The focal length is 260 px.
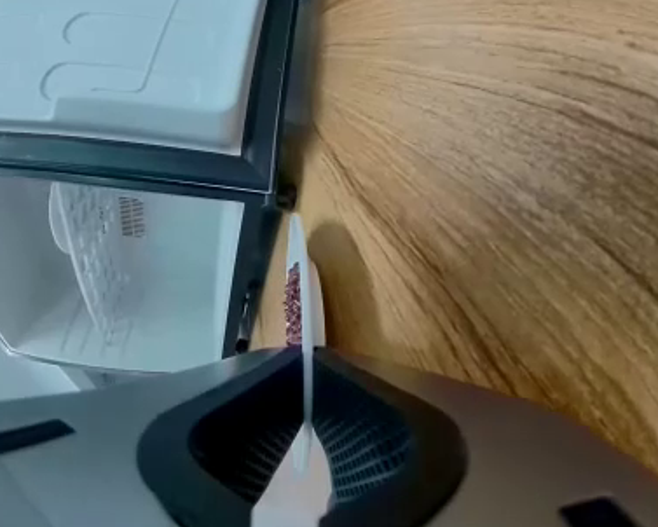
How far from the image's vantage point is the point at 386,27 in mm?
117

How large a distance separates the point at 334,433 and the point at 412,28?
0.615 ft

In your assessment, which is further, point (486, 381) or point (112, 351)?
point (112, 351)

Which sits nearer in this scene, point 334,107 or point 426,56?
point 426,56

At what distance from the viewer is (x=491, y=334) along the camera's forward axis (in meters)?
0.077

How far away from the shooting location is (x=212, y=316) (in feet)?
1.779

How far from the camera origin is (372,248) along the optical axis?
0.446ft

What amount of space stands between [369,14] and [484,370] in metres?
0.210

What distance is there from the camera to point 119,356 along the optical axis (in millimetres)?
399

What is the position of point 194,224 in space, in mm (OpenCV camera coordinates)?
(-262, -72, 474)

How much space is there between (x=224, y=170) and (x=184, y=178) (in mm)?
33

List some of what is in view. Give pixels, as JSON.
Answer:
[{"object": "plate", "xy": [295, 288]}]

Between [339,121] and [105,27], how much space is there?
198 mm

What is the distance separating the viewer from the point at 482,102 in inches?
2.93

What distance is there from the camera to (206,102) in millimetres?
145

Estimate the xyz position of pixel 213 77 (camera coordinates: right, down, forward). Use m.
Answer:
(-0.079, -0.126, 0.144)

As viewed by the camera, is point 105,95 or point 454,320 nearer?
point 454,320

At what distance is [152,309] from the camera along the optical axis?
495 millimetres
